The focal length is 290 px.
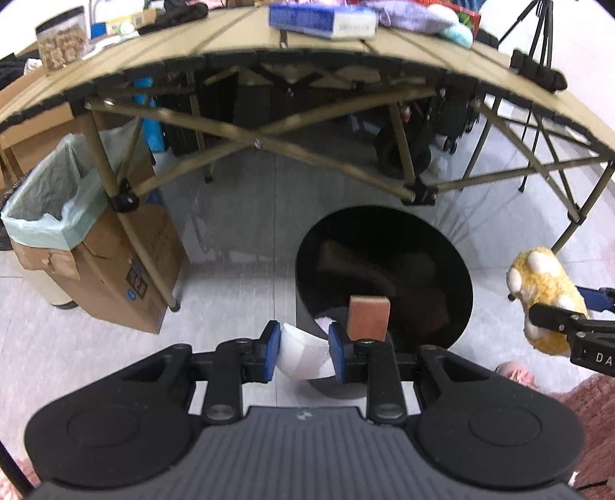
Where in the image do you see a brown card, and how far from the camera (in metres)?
(368,317), 0.496 metres

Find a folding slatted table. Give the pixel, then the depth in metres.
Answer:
(230, 62), 0.142 metres

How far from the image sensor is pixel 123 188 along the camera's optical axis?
12.80 inches

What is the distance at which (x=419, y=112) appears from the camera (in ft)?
2.462

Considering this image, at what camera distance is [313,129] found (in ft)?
3.357

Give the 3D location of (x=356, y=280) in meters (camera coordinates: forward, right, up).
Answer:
(0.490, 0.087, -0.039)

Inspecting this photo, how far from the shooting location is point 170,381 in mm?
68

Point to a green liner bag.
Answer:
(57, 200)

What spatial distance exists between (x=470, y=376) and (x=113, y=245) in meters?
0.441

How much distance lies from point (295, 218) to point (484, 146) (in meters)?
1.043

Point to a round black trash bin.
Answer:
[384,277]

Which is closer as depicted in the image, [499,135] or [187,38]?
[187,38]

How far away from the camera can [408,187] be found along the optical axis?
339 mm

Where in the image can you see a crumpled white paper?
(298, 352)

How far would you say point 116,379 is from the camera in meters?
0.064

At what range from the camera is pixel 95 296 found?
41.3cm

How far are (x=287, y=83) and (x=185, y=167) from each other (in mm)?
533

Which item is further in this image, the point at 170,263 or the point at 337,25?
the point at 170,263

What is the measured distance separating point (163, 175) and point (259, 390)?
39.3 cm

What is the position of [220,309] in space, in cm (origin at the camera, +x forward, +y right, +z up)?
(57.5, -17.9, -10.7)

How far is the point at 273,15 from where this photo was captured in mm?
178

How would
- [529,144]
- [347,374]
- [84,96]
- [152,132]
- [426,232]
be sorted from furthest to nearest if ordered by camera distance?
[529,144] → [152,132] → [426,232] → [84,96] → [347,374]

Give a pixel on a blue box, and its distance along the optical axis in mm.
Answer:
(323, 21), 153 mm
